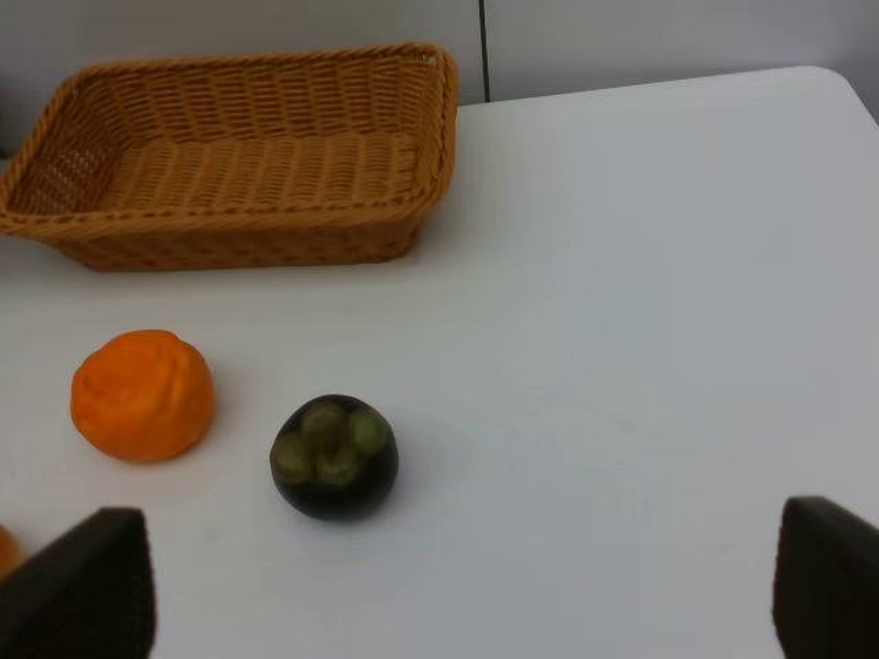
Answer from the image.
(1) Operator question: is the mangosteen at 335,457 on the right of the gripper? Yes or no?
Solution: No
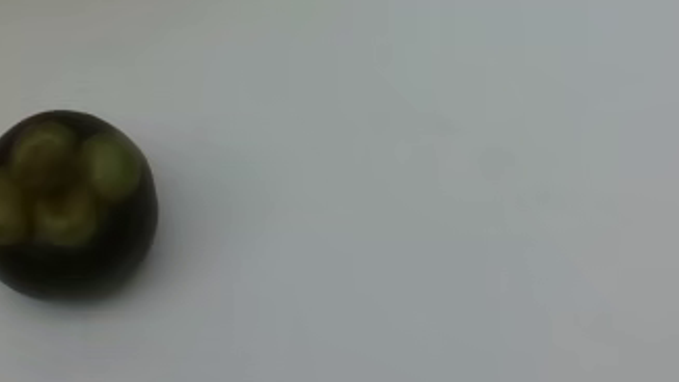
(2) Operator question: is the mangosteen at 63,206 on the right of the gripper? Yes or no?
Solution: No
